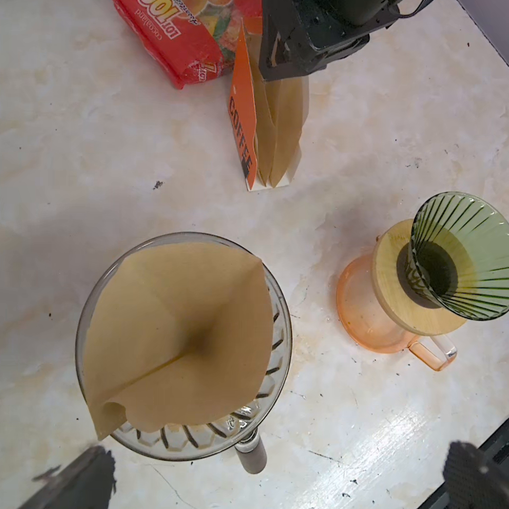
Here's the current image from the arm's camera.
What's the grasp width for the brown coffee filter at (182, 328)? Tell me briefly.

I'd estimate 9.3 centimetres.

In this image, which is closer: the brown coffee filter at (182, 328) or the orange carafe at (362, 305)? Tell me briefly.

The closer one is the brown coffee filter.

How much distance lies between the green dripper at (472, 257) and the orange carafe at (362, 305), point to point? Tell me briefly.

About 10.3 centimetres apart.

